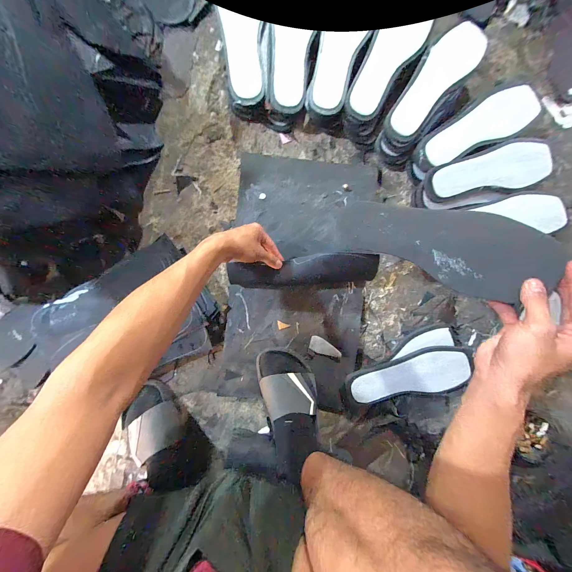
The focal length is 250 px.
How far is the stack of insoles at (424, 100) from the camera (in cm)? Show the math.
Edges: (474, 23), (385, 165)
Physical size ≈ 33.8 cm
Size in the image = √((474 - 385)² + (165 - 23)²) = 168 px
Depth = focal length × physical size / size in the image = 250 × 33.8 / 168 = 50.3 cm
